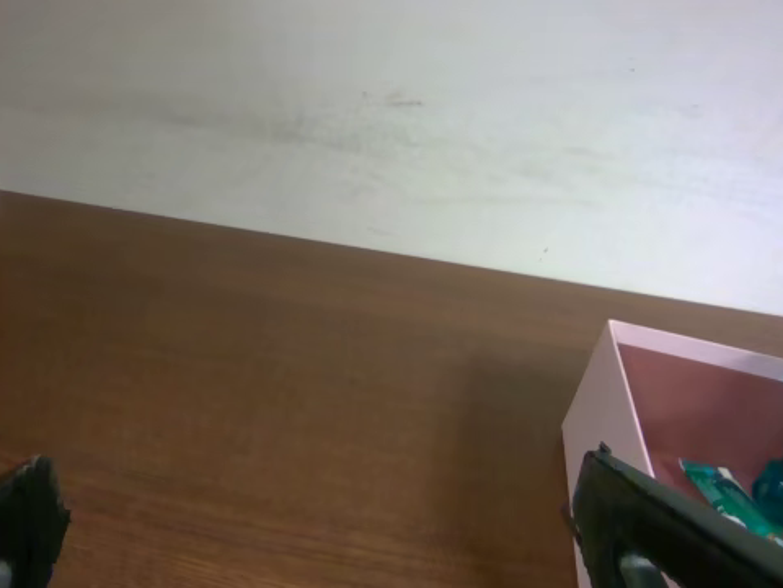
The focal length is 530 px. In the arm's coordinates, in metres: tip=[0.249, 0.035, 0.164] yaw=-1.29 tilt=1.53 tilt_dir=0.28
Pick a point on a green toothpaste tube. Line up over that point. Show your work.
Green toothpaste tube: pixel (715, 481)
Spot straight below the gripper: below the picture
Gap right in the picture ≈ 0.271 m
Gap up in the picture ≈ 0.173 m
Picture right, in the arm's axes = (cos(yaw), sin(yaw)) = (cos(-1.29), sin(-1.29)) = (0.277, -0.961)
Picture up, in the arm's axes = (-sin(yaw), cos(yaw)) = (0.961, 0.277)
Move = gap right × picture right + gap up × picture up = 0.271 × (0.277, -0.961) + 0.173 × (0.961, 0.277) = (0.241, -0.213) m
Target = tip + move = (0.249, 0.035) + (0.241, -0.213) = (0.490, -0.178) m
Length of the move = √(0.241² + (-0.213)²) = 0.322 m
Lined up before moving (within 0.02 m)? 0.322 ≥ 0.02, so no
